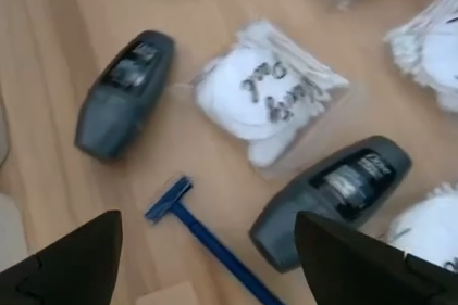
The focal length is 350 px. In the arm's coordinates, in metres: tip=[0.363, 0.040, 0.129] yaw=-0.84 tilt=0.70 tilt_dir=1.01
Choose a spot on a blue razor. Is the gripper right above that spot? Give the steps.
Blue razor: at (170, 204)
Where the gripper would land: (241, 257)
Offset right in the picture ≈ -0.047 m
Offset up in the picture ≈ 0.036 m
Picture right, in the arm's axes = (cos(yaw), sin(yaw)) = (cos(-0.84), sin(-0.84)) = (0.667, -0.745)
Picture up, in the arm's axes = (-sin(yaw), cos(yaw)) = (0.745, 0.667)
Move = offset right × picture right + offset up × picture up = -0.047 × (0.667, -0.745) + 0.036 × (0.745, 0.667) = (-0.005, 0.059) m
New position = tip + move = (0.363, 0.040) + (-0.005, 0.059) = (0.358, 0.099) m
Length of the move = √((-0.005)² + 0.059²) = 0.059 m
Lined up (within 0.02 m)? 0.059 ≥ 0.02, so no
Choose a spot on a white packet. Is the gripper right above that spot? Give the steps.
White packet: at (457, 46)
Where the gripper would land: (241, 257)
Offset right in the picture ≈ 0.144 m
Offset up in the picture ≈ 0.125 m
Picture right, in the arm's axes = (cos(yaw), sin(yaw)) = (cos(-0.84), sin(-0.84)) = (0.667, -0.745)
Picture up, in the arm's axes = (-sin(yaw), cos(yaw)) = (0.745, 0.667)
Move = offset right × picture right + offset up × picture up = 0.144 × (0.667, -0.745) + 0.125 × (0.745, 0.667) = (0.189, -0.024) m
New position = tip + move = (0.363, 0.040) + (0.189, -0.024) = (0.552, 0.016) m
Length of the move = √(0.189² + (-0.024)²) = 0.191 m
Lined up (within 0.02 m)? 0.191 ≥ 0.02, so no
